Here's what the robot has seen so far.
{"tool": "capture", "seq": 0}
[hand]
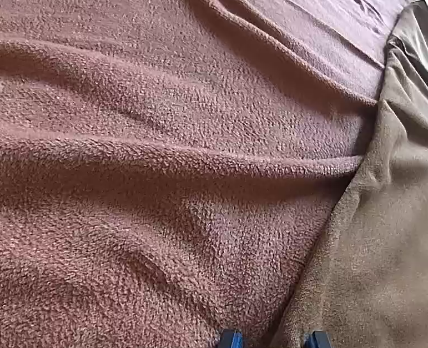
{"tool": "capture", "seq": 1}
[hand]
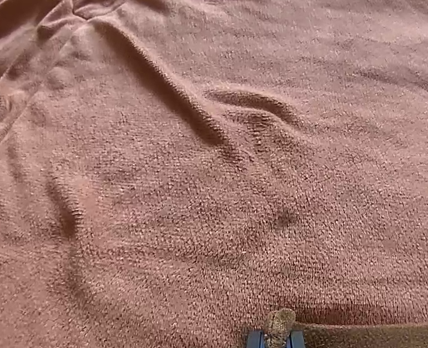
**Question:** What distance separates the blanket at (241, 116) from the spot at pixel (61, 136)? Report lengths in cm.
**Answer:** about 10.0 cm

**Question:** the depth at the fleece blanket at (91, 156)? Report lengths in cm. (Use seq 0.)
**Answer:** about 11.2 cm

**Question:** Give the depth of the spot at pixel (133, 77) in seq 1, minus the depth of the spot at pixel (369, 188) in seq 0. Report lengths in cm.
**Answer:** 3.1 cm

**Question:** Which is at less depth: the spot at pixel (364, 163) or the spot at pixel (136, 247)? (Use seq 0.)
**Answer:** the spot at pixel (136, 247)

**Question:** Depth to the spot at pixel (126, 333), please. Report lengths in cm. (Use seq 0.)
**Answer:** about 9.5 cm

